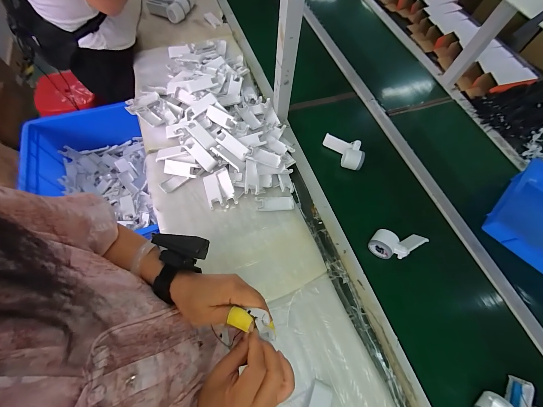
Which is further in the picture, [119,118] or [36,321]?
[119,118]

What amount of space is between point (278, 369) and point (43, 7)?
1.050 metres

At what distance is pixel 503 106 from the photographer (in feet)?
2.713

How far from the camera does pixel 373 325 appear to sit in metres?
0.525

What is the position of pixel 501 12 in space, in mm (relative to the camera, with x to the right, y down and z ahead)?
(681, -567, 686)

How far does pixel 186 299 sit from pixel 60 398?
126 millimetres

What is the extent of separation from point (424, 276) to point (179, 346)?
2.296ft

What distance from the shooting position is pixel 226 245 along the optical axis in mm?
572

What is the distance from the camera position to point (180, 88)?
2.372ft

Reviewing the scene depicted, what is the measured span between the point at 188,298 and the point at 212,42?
971 millimetres

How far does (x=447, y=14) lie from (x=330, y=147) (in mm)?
1025

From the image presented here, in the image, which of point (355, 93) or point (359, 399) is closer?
point (359, 399)

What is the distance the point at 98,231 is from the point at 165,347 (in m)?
0.178

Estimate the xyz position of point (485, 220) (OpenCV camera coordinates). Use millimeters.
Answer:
(607, 47, 655)

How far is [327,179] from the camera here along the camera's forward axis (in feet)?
2.564

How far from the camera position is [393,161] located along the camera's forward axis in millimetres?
746

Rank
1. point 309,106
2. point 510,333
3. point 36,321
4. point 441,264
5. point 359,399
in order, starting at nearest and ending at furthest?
point 36,321 → point 359,399 → point 510,333 → point 441,264 → point 309,106

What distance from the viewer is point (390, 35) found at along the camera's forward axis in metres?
1.078

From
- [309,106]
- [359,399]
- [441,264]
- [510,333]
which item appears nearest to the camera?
[359,399]

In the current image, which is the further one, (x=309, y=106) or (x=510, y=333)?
(x=309, y=106)

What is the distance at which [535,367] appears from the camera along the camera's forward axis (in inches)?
19.50

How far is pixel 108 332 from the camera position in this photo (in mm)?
211

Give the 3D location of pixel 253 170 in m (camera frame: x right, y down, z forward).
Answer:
(-0.048, -0.088, 0.627)
